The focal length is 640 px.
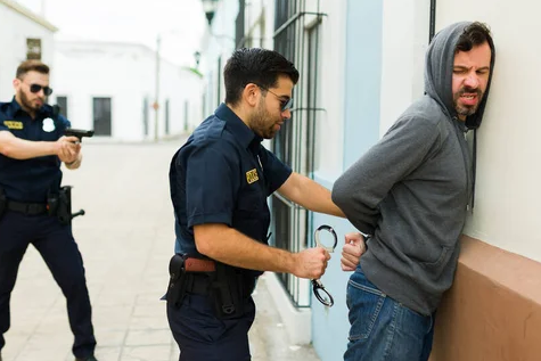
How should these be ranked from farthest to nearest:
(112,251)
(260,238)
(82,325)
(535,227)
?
(112,251) > (82,325) > (260,238) > (535,227)

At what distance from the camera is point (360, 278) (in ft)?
6.87

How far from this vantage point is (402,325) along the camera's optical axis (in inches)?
76.7

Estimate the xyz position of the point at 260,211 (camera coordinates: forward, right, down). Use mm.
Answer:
(2290, -37, 111)

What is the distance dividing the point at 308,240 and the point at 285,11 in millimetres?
1819

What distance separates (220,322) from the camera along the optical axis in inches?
88.1

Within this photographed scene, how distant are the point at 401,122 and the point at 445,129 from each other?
0.13 meters

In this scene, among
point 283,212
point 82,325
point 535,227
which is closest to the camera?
point 535,227

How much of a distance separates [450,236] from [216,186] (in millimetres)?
751

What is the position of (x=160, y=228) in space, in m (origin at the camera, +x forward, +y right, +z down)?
(9.20, -1.59, 0.69)

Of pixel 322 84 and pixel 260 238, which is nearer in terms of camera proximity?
pixel 260 238

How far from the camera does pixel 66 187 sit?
3.94m

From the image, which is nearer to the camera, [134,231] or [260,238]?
[260,238]

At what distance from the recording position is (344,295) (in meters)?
3.38

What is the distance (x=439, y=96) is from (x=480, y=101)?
189 millimetres

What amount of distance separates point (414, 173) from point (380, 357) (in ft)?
1.88

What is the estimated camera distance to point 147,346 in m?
4.43

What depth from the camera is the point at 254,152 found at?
7.86ft

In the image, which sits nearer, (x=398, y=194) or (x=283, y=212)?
(x=398, y=194)

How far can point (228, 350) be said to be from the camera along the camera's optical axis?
222 cm

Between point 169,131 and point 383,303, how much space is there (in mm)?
44697

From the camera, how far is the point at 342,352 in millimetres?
3447

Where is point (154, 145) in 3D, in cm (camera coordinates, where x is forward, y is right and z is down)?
(3313, -600, -183)
